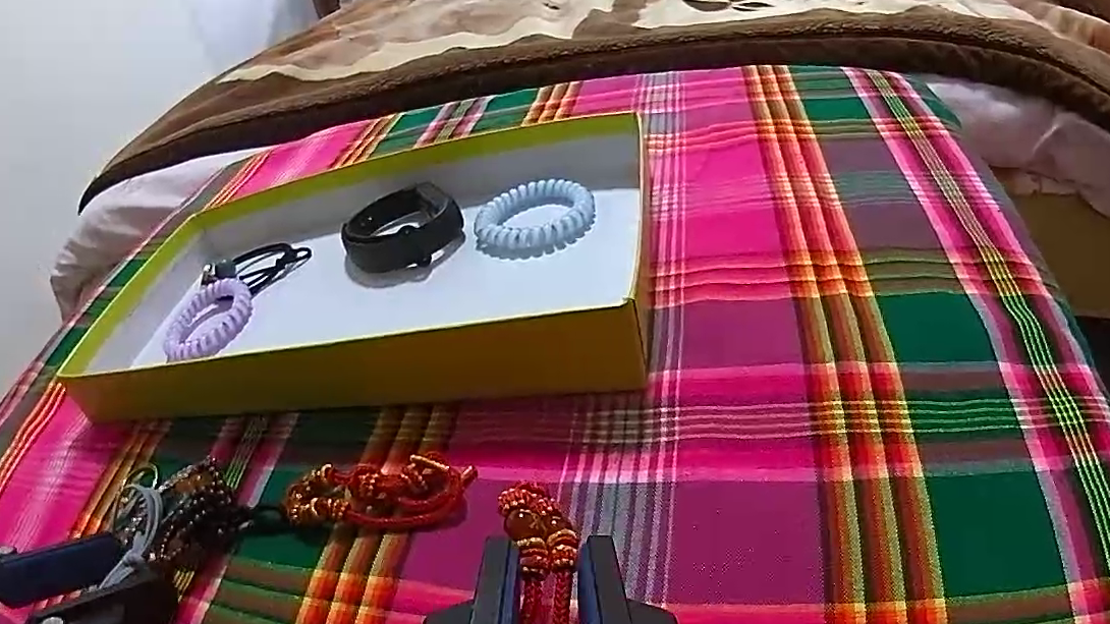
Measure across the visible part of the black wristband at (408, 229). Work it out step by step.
True size ≈ 5.5 cm
Opposite edges: (348, 257), (459, 206)
Apparent size = √((459 - 348)² + (257 - 206)²) = 122 px
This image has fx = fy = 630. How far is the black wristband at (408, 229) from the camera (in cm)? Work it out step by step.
Depth = focal length × true size / apparent size = 630 × 5.5 / 122 = 28.4 cm
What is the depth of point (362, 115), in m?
0.586
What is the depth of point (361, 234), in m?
0.295
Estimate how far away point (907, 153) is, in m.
0.252
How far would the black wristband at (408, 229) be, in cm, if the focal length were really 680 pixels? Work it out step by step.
Depth = focal length × true size / apparent size = 680 × 5.5 / 122 = 30.7 cm
